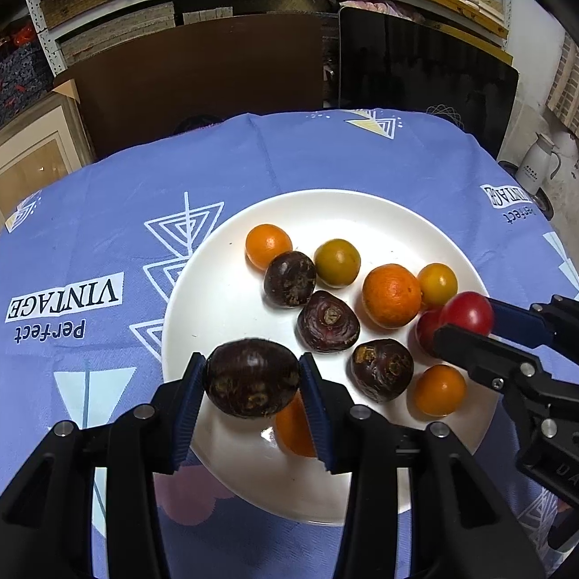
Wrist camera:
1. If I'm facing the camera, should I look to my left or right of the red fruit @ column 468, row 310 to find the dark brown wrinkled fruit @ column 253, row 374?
Right
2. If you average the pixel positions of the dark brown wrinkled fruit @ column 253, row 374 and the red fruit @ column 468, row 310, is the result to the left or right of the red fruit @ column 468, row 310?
Left
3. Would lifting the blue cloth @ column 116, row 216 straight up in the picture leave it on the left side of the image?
Yes
